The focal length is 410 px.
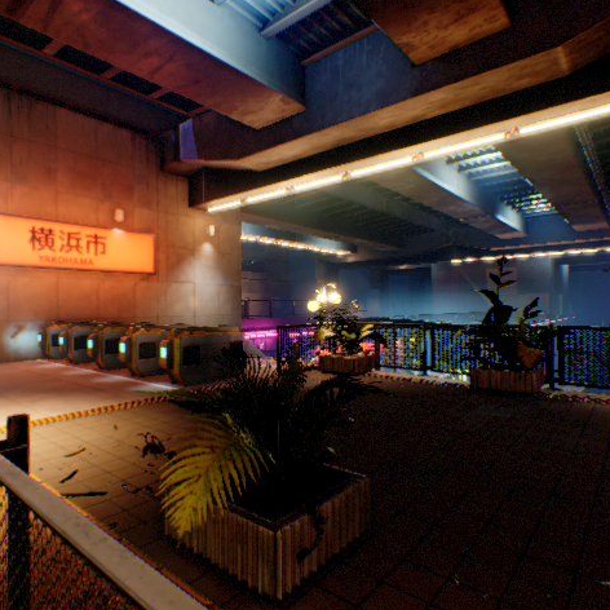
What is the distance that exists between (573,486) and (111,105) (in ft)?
58.6

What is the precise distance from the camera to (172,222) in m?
17.6

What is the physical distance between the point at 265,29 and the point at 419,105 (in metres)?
4.52

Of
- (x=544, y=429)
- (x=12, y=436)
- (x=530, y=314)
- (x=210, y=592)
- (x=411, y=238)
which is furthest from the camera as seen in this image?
(x=411, y=238)

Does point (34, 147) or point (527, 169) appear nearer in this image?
point (34, 147)

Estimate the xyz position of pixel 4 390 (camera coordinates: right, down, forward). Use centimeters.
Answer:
(-624, 178, 795)

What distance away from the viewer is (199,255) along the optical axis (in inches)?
738

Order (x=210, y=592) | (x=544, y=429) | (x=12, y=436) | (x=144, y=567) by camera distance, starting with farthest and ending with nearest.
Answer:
1. (x=544, y=429)
2. (x=210, y=592)
3. (x=12, y=436)
4. (x=144, y=567)

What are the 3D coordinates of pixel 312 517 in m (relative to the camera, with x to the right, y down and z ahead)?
(0.03, 1.28, 2.51)

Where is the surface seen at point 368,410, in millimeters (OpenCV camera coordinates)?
(991, 1703, 6807)

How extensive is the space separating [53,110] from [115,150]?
2.42 meters

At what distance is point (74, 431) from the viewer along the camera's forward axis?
5395 mm

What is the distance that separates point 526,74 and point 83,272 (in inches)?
566

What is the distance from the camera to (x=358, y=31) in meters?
11.3

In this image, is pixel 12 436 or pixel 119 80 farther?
pixel 119 80

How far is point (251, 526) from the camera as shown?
2.34 m

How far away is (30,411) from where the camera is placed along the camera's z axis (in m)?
6.37

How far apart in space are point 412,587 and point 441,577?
0.75 ft

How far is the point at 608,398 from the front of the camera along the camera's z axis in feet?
25.8

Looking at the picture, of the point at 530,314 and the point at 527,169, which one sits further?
the point at 527,169

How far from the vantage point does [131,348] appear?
974 cm

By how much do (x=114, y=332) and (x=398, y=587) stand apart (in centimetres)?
1024

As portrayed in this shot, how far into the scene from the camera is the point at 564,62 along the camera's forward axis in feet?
31.1
